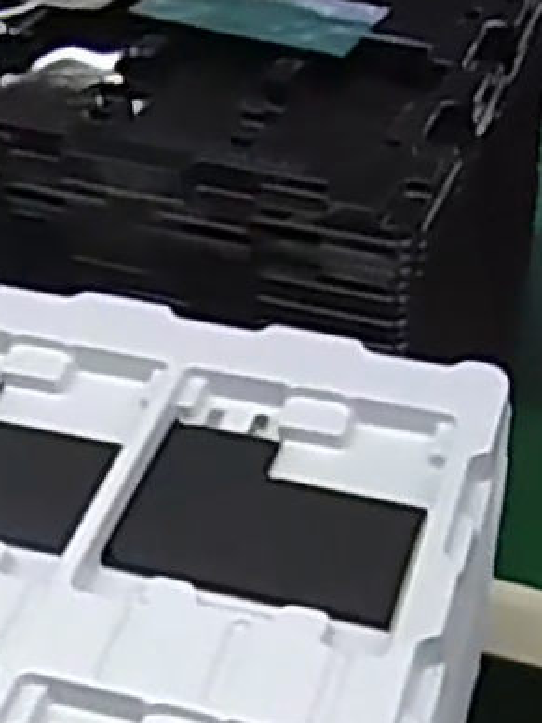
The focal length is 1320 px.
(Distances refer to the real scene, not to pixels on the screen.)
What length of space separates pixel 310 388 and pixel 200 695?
0.126 metres

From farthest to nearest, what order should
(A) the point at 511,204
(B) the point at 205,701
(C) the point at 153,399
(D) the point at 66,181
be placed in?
(A) the point at 511,204 > (D) the point at 66,181 > (C) the point at 153,399 > (B) the point at 205,701

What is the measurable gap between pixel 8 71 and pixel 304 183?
145 mm

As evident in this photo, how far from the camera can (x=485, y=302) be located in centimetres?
68.5

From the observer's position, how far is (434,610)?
1.195 ft

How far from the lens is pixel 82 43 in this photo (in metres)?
0.552

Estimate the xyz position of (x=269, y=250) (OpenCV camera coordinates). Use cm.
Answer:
(0.0, -3.9, 47.1)

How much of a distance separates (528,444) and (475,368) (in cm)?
21.9

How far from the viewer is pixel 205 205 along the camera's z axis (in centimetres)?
47.3

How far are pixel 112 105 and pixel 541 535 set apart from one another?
0.872ft

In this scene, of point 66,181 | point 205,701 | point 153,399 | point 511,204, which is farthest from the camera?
point 511,204

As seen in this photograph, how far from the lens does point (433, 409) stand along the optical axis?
0.428 metres

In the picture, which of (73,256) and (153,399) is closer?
(153,399)

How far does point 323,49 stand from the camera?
53.7cm

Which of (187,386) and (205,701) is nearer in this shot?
(205,701)

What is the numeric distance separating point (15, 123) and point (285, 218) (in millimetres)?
109

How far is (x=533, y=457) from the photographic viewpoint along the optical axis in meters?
0.634

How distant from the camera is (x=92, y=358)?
18.02 inches

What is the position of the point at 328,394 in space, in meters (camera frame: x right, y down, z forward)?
(0.019, 0.011, 0.436)

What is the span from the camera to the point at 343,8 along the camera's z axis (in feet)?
1.891

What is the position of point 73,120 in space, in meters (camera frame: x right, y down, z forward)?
(-0.073, -0.089, 0.503)

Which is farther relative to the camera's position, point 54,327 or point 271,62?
point 271,62
